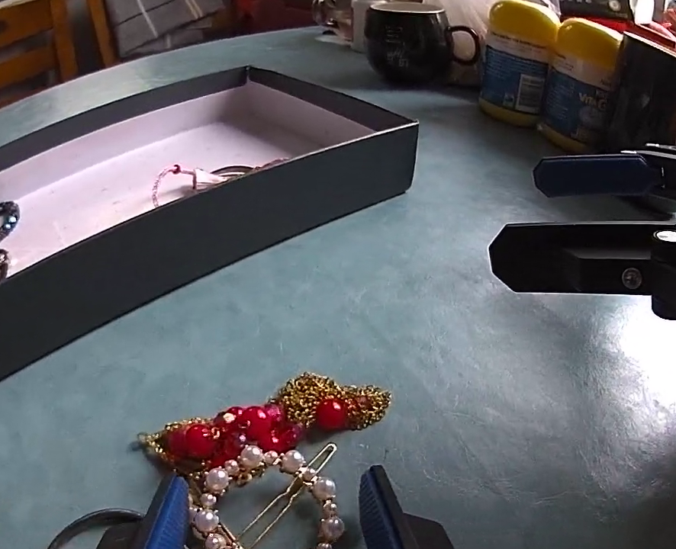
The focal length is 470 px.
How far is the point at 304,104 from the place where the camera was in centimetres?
30.4

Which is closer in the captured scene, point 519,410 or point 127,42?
point 519,410

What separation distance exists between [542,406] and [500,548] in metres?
0.057

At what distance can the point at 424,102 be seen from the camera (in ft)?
1.320

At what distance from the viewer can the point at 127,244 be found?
162 millimetres

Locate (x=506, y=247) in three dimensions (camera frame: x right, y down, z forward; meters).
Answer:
(0.045, -0.009, 0.121)

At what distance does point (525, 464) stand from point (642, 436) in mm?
56

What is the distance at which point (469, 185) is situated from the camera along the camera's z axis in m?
0.278

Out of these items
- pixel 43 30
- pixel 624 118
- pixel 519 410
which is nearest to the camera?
pixel 519 410

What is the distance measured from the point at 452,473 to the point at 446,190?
0.586 ft

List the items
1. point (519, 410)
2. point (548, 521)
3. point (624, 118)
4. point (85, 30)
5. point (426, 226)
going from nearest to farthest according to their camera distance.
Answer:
1. point (548, 521)
2. point (519, 410)
3. point (426, 226)
4. point (624, 118)
5. point (85, 30)

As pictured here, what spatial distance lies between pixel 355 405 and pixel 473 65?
1.342 ft

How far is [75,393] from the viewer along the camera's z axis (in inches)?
5.75

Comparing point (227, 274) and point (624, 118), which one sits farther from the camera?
point (624, 118)

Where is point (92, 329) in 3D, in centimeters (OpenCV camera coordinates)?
(-9.8, 1.9, 17.0)

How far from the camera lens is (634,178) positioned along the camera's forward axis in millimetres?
176

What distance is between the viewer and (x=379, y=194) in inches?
9.76

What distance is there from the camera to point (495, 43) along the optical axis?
347 millimetres

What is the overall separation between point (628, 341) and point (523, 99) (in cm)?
24.9

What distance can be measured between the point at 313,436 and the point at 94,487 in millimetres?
71

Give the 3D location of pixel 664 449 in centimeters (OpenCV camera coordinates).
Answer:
(12.9, 5.8, 14.0)

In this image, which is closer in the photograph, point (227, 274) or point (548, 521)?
point (548, 521)

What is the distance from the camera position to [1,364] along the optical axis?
0.145 m
